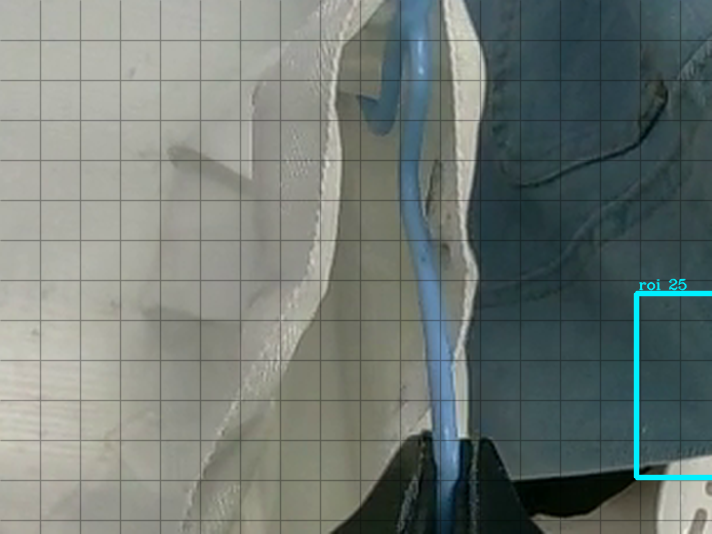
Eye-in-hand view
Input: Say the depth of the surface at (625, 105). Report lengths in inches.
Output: Depth: 9.1 inches.
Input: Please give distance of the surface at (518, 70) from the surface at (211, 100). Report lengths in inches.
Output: ~9.2 inches
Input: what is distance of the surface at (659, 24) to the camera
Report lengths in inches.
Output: Somewhere near 7.1 inches.
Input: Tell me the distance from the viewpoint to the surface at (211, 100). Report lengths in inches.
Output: 19.7 inches.
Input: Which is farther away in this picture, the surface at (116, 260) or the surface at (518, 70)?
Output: The more distant is the surface at (116, 260).
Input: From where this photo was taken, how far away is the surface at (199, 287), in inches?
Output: 18.4 inches or so.
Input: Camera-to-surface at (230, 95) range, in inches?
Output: That's 19.8 inches.
